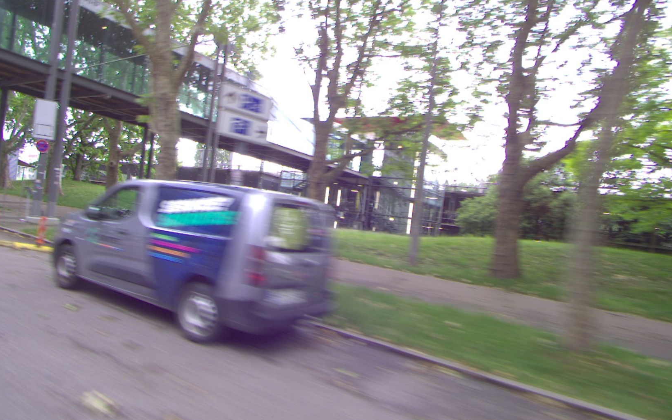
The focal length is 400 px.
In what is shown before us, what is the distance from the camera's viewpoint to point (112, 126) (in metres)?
28.1

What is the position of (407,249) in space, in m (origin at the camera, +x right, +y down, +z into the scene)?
(3.01, 1.59, 17.17)

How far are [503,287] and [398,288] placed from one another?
11.5 ft

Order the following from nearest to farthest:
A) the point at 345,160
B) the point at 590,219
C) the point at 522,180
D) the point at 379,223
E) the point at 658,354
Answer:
the point at 590,219
the point at 658,354
the point at 522,180
the point at 345,160
the point at 379,223

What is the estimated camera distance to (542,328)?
753 cm

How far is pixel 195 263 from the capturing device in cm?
456

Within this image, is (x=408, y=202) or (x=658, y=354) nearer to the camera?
(x=658, y=354)

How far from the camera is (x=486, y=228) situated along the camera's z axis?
2732 centimetres

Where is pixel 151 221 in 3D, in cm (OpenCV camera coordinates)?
(-239, 14, 518)

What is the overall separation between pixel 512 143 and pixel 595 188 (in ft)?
24.0

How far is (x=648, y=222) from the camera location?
2168 centimetres

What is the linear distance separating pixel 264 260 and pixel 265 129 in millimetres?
4943

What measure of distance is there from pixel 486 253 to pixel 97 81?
52.3 ft

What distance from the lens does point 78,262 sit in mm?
5838

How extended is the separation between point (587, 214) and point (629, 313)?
6.20m

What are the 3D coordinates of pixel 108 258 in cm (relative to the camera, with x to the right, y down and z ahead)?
(-308, 63, 543)

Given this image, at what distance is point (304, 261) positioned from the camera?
15.8 feet

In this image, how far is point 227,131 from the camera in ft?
26.6

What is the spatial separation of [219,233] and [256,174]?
1714 inches

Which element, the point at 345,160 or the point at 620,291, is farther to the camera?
the point at 345,160

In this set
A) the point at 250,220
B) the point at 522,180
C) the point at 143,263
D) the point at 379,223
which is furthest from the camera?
the point at 379,223

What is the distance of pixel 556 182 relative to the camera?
2604cm

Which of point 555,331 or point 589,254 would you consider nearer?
point 589,254
